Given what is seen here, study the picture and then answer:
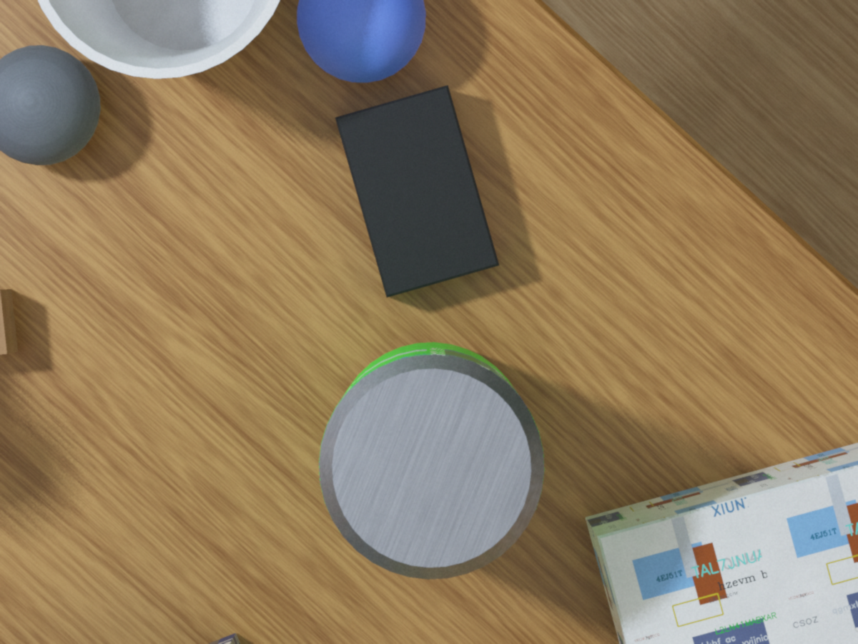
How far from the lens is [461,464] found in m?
0.70

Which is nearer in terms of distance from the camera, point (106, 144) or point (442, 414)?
point (442, 414)

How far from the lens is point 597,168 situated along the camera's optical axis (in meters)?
0.82

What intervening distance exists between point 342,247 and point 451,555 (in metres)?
0.16

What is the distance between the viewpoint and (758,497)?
76.4cm

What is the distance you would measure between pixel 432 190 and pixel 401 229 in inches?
0.65

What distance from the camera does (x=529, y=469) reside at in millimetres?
701

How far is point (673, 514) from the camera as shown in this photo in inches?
30.15

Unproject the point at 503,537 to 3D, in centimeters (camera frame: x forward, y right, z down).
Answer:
(70.2, 2.2, 6.3)

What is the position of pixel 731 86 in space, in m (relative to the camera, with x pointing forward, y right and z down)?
(1.727, 0.217, -0.169)

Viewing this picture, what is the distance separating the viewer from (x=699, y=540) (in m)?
0.76

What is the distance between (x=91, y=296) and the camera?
2.698 feet

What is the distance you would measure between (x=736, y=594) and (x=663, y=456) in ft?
0.24

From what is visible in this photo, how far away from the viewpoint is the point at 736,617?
765 millimetres

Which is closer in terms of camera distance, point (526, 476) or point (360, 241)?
point (526, 476)

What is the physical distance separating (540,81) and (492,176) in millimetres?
36
